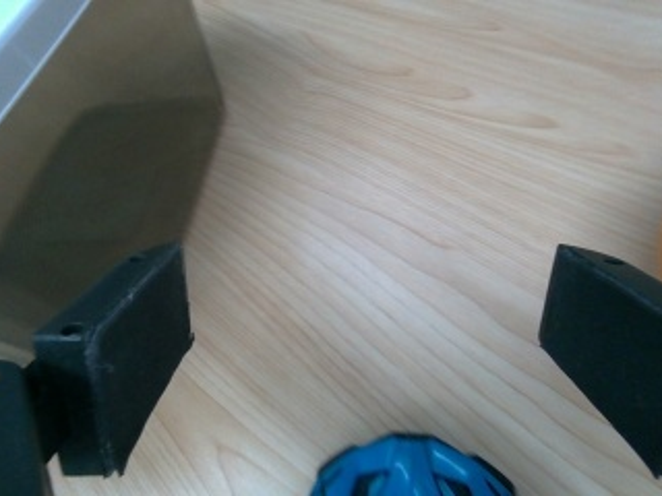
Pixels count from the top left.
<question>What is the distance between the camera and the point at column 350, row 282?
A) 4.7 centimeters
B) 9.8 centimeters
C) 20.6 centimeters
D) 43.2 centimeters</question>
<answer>C) 20.6 centimeters</answer>
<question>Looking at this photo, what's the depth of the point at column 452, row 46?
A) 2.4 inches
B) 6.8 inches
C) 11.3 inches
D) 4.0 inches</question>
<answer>C) 11.3 inches</answer>
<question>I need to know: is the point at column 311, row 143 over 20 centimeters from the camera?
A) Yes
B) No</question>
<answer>A) Yes</answer>
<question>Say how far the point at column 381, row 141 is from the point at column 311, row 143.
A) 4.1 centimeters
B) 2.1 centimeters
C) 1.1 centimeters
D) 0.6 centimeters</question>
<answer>A) 4.1 centimeters</answer>
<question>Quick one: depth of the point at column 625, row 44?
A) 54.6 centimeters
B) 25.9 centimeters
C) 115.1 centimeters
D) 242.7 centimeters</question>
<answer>B) 25.9 centimeters</answer>
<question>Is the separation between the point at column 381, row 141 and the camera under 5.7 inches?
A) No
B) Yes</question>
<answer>A) No</answer>
